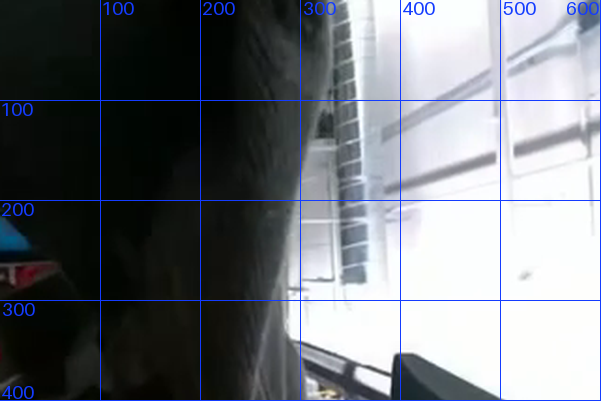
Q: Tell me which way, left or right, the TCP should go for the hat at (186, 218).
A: Confirmed: left.
